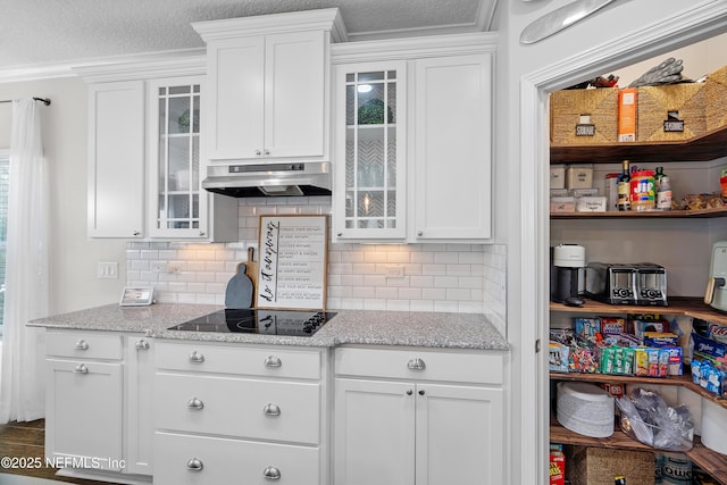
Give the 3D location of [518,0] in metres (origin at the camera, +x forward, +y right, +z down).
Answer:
(1.55, 0.66, -1.04)

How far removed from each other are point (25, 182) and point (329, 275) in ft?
7.60

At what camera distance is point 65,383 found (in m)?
2.01

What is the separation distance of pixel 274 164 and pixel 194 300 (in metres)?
1.20

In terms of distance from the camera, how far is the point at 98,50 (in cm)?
250

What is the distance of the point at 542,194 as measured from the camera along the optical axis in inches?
60.6

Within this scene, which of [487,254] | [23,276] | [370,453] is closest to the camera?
[370,453]

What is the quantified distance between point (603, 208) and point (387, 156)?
44.9 inches

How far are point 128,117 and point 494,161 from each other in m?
2.21

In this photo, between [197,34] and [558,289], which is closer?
[558,289]

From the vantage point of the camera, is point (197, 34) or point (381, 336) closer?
point (381, 336)

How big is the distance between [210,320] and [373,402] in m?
1.03

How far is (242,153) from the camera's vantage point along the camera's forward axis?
2062 mm

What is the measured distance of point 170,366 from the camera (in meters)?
1.84

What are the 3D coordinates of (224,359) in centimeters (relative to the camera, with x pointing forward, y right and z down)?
(179, -69, 58)

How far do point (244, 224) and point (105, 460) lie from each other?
1.54 metres

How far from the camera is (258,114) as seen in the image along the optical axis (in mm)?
2047

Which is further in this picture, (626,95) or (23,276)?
(23,276)

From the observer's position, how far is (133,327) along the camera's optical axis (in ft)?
6.39

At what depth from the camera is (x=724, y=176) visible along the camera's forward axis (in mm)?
1649

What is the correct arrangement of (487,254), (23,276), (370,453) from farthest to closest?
(23,276)
(487,254)
(370,453)

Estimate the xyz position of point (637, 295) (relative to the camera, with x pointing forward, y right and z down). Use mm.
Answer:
(1772, 1348, 262)

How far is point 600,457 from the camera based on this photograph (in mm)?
1799
